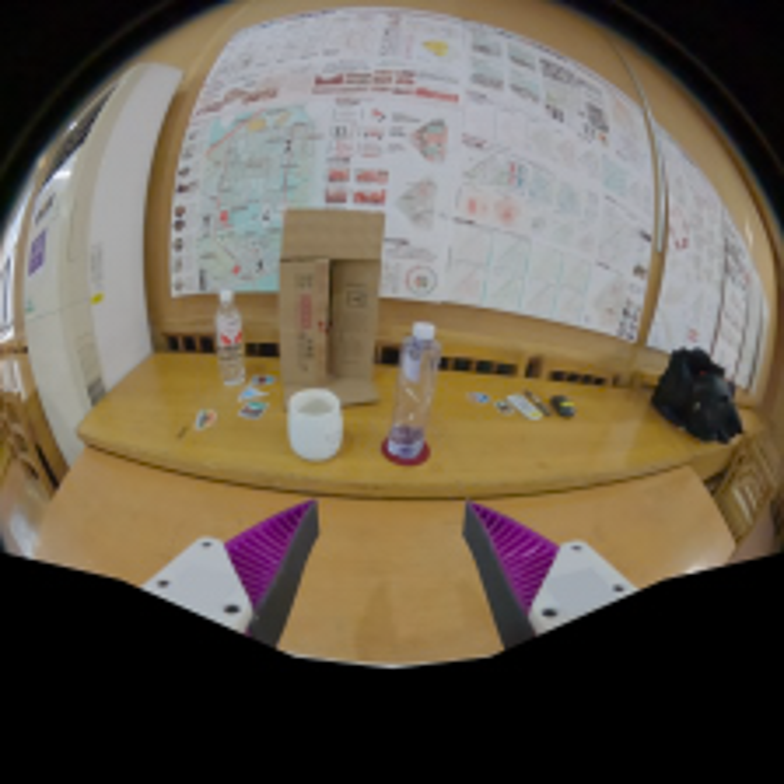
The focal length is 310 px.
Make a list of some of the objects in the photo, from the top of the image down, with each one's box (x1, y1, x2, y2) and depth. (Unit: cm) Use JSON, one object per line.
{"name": "cardboard box", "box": [280, 210, 385, 406], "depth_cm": 62.4}
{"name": "clear plastic bottle", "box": [217, 290, 245, 385], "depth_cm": 60.8}
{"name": "clear plastic bottle", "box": [385, 322, 441, 462], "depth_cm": 44.0}
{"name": "white cup", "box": [287, 388, 343, 462], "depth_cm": 44.8}
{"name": "black computer mouse", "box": [550, 396, 578, 416], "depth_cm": 73.1}
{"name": "small sticker", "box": [238, 402, 266, 420], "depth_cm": 60.2}
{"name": "small sticker", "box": [196, 410, 217, 430], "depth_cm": 55.3}

